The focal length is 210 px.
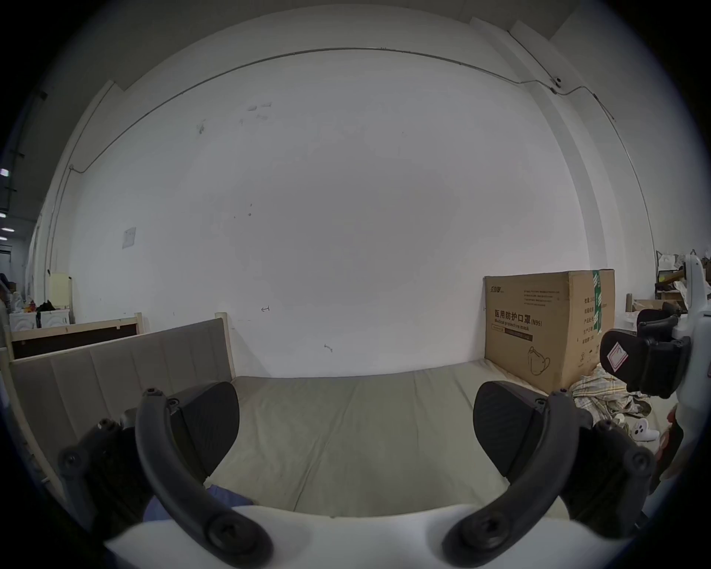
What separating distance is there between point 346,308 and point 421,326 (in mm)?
411

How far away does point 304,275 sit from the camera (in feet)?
3.529

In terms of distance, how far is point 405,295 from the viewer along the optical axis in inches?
42.74

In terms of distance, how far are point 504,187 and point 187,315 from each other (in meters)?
2.235

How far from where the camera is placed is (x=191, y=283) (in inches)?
41.73

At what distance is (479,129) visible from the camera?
1.068m

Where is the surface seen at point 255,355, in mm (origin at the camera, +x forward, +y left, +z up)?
(1064, 568, -393)

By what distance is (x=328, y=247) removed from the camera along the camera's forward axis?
1.079 meters

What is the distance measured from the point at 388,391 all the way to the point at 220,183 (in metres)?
1.531

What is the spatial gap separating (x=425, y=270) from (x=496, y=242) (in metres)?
0.519

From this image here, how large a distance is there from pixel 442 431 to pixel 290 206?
122.9cm

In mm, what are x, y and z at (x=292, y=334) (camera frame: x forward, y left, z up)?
(1071, 336, -262)

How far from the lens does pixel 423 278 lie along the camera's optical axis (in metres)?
1.088

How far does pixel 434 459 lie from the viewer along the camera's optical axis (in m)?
0.410

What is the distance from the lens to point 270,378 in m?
1.033

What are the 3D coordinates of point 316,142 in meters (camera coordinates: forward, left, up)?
(1.079, 0.243, 0.876)

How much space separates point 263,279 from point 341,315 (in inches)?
18.42

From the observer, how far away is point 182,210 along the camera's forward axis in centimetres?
105.8
